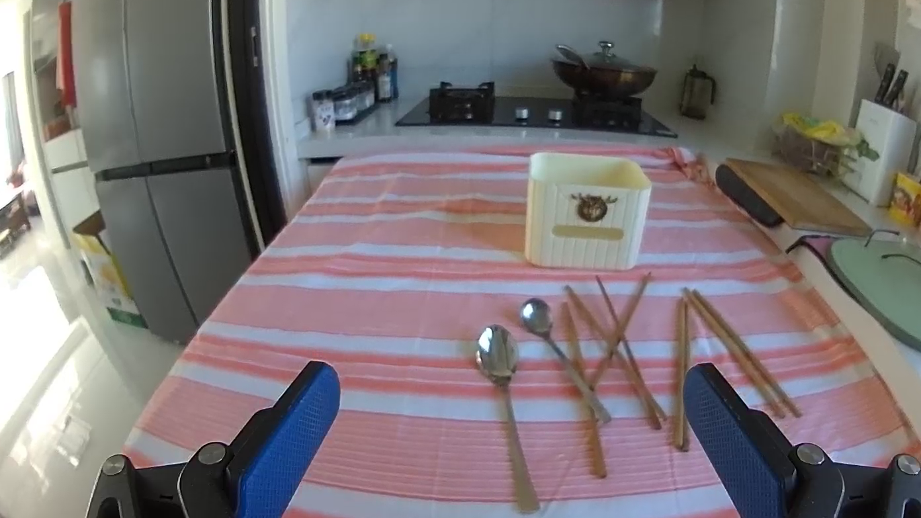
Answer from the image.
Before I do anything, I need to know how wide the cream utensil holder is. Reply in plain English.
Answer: Just about 156 mm.
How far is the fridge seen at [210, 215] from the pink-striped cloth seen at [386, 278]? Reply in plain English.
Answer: About 855 mm.
